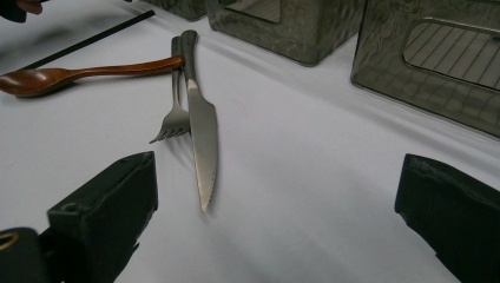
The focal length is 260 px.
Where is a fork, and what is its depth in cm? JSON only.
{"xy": [176, 120], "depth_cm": 20.1}
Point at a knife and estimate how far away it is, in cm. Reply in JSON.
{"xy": [202, 109], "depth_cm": 20.6}
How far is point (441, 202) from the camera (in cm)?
6.9
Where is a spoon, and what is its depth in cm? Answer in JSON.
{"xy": [22, 83], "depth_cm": 23.8}
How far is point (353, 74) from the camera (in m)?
0.206
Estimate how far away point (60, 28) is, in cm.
35.8
